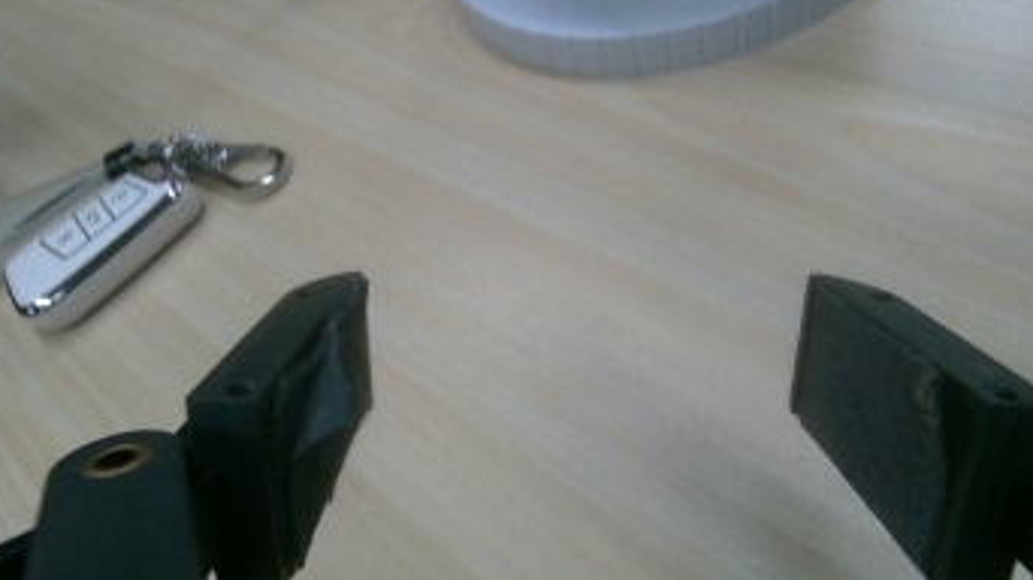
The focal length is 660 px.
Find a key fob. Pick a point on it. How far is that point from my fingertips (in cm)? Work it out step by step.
Where the fingertips would meet: at (573, 306), depth ~ 11.2 cm
Key fob: at (89, 252), depth ~ 21.6 cm
Forward = object depth - fingertip depth = 21.6 - 11.2 = 10.4 cm
Right of the fingertips ~ -15.2 cm
Down from the fingertips ~ -1.2 cm
Distance = sqrt(forward**2 + right**2 + down**2) = sqrt(10.4**2 + (-15.2)**2 + (-1.2)**2) = 18.5 cm
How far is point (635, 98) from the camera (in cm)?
20.7
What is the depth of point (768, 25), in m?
0.198
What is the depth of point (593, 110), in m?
0.209
